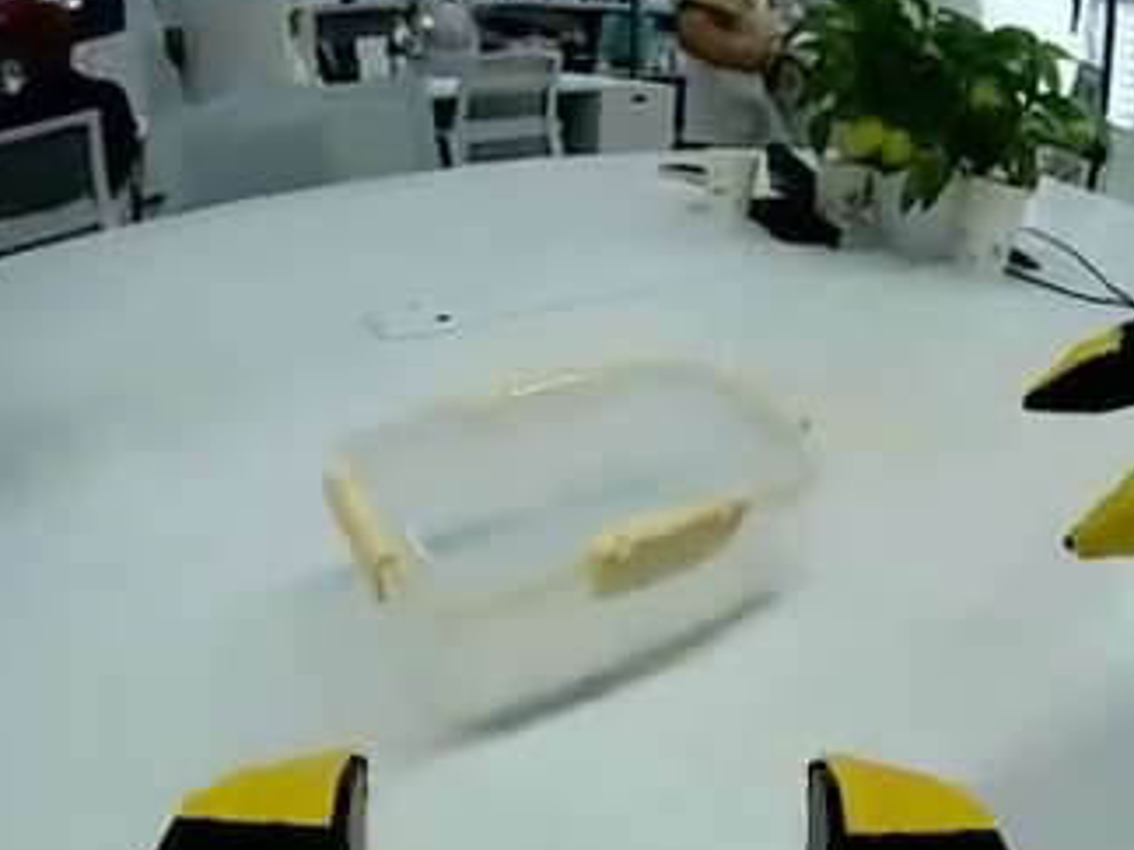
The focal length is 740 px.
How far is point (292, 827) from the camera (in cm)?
7.6
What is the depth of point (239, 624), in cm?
27.9
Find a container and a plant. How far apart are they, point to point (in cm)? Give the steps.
Container: at (519, 536), depth ≈ 33.9 cm
Plant: at (925, 96), depth ≈ 67.8 cm
Difference across the image ≈ 56.0 cm
Depth difference = 67.8 - 33.9 = 33.9 cm
Straight-line distance = sqrt(difference across the image^2 + depth difference^2) = sqrt(56.0^2 + 33.9^2) = 65.5 cm
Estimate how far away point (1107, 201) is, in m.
1.466
